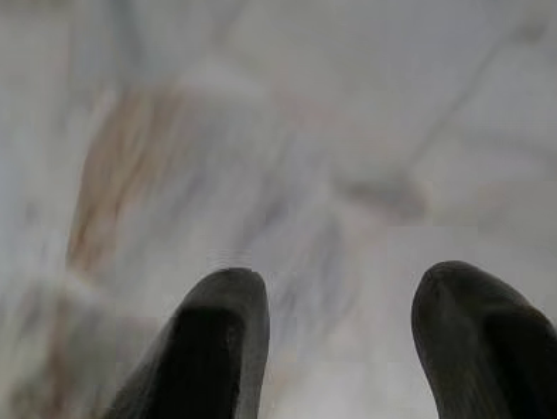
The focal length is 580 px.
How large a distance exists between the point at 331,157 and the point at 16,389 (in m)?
0.610

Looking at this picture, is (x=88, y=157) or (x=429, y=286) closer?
(x=429, y=286)

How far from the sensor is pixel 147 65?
870mm

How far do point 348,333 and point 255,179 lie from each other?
23.9cm

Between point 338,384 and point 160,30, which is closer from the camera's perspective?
point 338,384

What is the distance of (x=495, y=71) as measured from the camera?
0.684 m

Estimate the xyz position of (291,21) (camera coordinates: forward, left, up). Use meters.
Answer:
(0.810, -0.018, 0.256)

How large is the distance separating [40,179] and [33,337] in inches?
9.68

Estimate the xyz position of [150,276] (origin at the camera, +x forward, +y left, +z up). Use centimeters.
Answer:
(82.8, 18.4, -9.7)

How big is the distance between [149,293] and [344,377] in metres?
0.307

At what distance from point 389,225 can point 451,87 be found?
0.602 feet

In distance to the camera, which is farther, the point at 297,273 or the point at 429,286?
the point at 297,273

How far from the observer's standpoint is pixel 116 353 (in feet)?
2.756

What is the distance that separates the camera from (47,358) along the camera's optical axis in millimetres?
880

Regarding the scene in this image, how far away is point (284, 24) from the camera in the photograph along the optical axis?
31.99 inches

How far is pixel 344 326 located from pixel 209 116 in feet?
1.140

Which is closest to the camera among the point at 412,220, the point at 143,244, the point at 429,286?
the point at 429,286

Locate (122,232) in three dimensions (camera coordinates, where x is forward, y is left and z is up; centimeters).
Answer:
(85.2, 22.9, -3.5)

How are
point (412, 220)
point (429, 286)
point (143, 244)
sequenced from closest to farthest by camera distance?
1. point (429, 286)
2. point (412, 220)
3. point (143, 244)

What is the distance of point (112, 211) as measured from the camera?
861 millimetres

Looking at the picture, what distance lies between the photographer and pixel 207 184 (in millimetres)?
808

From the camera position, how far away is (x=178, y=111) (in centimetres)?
84.3

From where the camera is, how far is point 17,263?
91.3cm
